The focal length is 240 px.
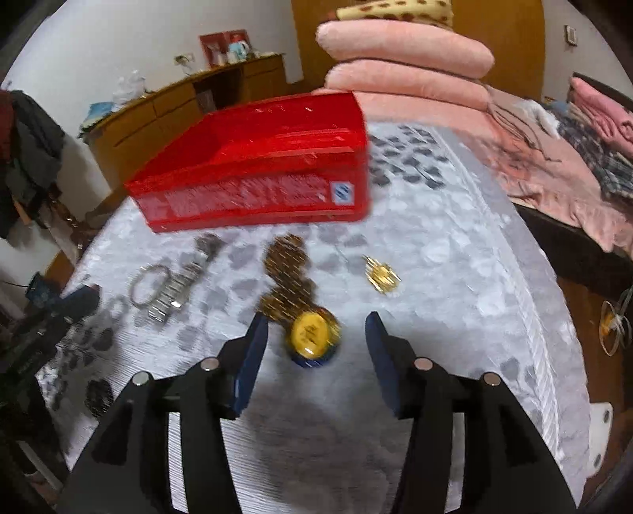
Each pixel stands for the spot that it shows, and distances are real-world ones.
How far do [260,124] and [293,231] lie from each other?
0.25m

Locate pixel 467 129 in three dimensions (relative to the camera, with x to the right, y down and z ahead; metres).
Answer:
(0.433, -0.376, 0.531)

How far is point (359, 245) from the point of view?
18.8 centimetres

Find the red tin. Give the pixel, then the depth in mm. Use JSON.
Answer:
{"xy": [257, 174], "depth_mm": 176}

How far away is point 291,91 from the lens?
286.8 centimetres

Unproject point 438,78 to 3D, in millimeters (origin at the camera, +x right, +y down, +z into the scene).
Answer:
(422, -634, 592)

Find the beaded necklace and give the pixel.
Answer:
(293, 277)

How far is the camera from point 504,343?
11.7cm

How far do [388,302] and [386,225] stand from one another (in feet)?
0.24

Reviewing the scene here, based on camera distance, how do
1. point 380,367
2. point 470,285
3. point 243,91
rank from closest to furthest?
point 380,367
point 470,285
point 243,91

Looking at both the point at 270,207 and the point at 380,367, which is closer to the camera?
the point at 380,367

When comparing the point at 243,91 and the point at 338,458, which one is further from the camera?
the point at 243,91

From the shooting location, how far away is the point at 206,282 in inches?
7.13

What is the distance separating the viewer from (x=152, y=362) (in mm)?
137

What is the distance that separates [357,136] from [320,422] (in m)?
0.35

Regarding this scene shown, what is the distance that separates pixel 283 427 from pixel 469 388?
0.316 feet

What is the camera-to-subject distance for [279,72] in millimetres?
2095

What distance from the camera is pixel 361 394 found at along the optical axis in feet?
0.38

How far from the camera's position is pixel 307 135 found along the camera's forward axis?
35.3 centimetres
